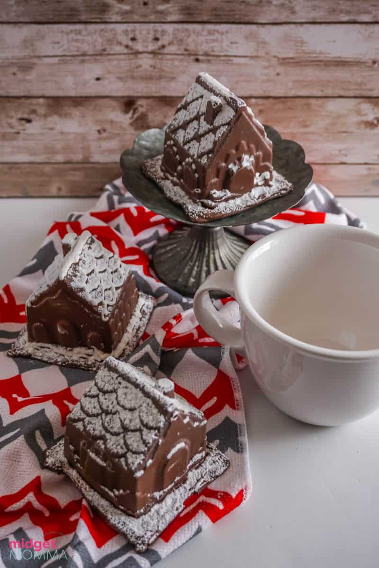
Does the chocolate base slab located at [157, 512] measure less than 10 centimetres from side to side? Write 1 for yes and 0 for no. 1
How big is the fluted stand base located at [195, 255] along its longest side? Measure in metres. Around 0.08 metres long.
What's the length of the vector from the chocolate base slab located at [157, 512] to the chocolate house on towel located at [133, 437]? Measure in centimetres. I'd say 5 centimetres.
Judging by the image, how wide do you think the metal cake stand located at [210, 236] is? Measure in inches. The metal cake stand located at [210, 236]: about 5 inches.
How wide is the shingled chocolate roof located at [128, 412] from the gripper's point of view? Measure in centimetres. Roughly 7 centimetres.
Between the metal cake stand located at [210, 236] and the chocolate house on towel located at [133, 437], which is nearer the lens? The chocolate house on towel, I think.
